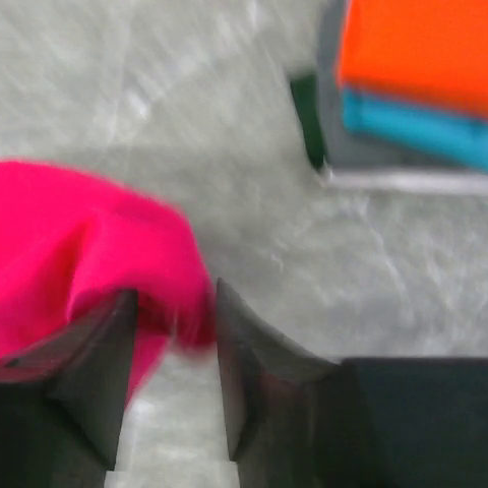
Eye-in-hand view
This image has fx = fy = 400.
To centre the fabric at 471,141 in a zoomed-in view, which direction should the view window pan, right or left?
Right

Which vertical edge of the frame is the closest one to the fabric at 471,141, right or left?
Right

